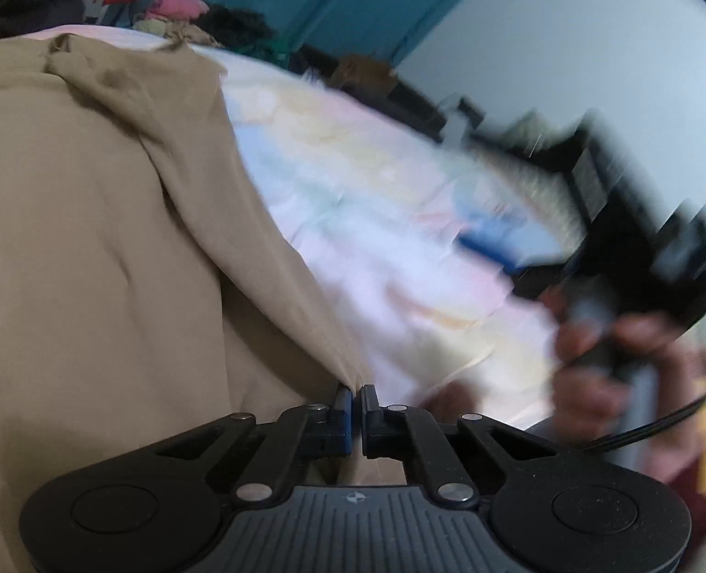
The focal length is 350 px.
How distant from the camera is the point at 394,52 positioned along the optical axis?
6.128ft

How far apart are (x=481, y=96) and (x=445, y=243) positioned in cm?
164.7

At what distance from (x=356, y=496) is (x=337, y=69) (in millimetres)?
2011

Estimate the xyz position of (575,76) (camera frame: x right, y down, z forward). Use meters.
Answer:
(1.208, -1.192, 1.319)

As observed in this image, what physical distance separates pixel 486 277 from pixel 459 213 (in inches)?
8.69

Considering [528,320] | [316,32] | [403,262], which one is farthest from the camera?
[316,32]

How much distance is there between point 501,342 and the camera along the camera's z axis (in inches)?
18.98

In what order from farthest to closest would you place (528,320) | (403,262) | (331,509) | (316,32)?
(316,32) → (528,320) → (403,262) → (331,509)

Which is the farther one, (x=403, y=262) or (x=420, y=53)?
(x=420, y=53)

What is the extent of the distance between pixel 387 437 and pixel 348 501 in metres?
0.044

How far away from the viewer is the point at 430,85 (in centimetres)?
188.1

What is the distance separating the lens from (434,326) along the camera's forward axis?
38.2 cm

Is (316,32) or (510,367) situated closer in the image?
(510,367)

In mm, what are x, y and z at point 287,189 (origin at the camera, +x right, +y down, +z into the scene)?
(-77, -115, 387)

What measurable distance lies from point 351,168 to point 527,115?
4.863ft

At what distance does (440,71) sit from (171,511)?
2355 millimetres

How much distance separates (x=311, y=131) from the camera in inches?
21.33

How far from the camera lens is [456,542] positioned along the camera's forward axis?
0.139ft

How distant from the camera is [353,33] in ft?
5.314

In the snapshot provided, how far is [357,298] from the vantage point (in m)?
0.318

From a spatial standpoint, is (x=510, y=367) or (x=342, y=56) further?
(x=342, y=56)

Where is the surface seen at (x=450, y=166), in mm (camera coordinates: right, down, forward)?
(294, -368, 969)

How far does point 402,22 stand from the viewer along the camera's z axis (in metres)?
1.669
